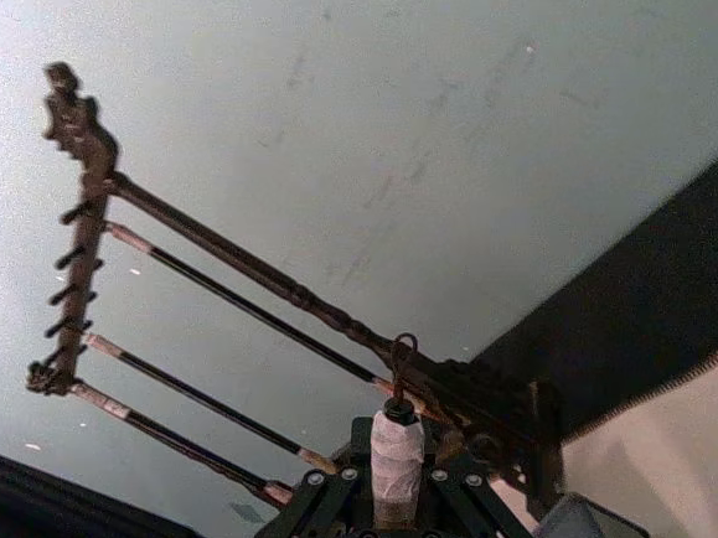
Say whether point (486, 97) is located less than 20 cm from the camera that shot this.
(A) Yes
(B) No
(B) No
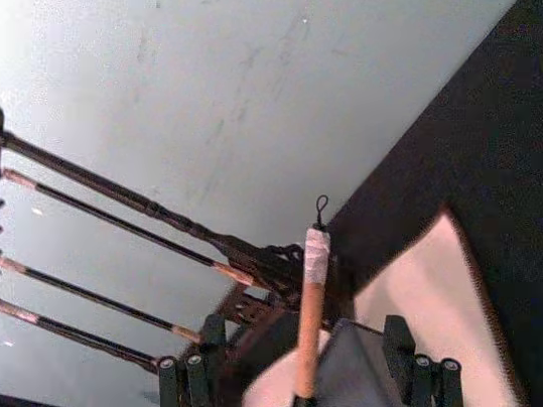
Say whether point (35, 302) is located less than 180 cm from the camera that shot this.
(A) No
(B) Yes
(B) Yes
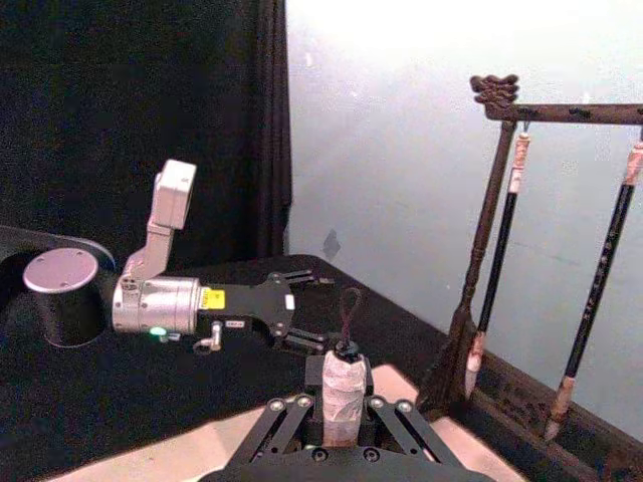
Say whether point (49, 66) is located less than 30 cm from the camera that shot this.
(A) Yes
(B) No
(B) No
